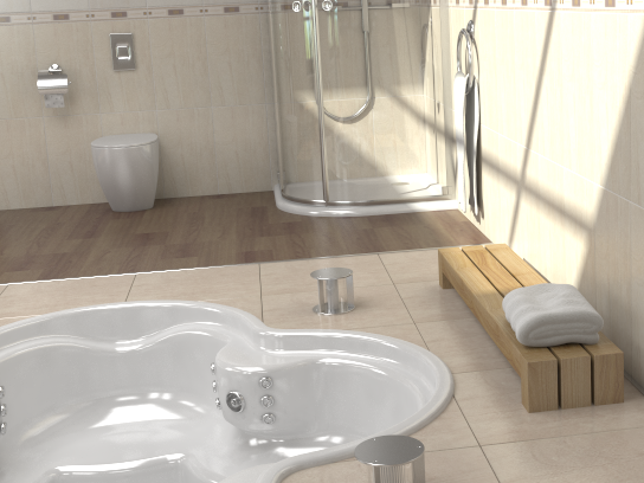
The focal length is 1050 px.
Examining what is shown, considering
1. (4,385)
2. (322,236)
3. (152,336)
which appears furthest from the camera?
(322,236)

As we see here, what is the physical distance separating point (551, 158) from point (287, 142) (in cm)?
217

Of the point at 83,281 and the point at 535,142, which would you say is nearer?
the point at 535,142

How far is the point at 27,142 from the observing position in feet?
19.5

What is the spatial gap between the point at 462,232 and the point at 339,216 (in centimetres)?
76

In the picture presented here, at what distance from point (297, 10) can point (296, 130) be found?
0.61m

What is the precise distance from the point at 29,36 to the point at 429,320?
3.31 m

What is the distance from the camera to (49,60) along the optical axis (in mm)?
5862

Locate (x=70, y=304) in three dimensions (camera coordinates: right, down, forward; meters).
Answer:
(-0.93, 0.23, 4.03)

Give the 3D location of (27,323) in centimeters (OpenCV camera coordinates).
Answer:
(-101, 28, 378)

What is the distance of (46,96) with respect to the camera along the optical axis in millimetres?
5767

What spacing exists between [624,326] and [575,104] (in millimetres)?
721

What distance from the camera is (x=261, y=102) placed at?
5.99 m

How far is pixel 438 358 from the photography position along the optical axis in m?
3.10

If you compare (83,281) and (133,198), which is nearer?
(83,281)

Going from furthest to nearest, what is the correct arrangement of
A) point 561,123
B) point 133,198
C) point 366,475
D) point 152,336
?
1. point 133,198
2. point 152,336
3. point 561,123
4. point 366,475

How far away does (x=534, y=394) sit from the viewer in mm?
2693

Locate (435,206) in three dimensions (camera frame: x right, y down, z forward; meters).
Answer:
(0.57, -0.18, 5.28)

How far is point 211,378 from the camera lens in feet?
12.4

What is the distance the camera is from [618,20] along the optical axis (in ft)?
9.01

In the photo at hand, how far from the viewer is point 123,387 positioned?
392 cm

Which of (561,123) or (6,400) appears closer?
(561,123)

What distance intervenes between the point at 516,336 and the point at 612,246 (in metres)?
0.44
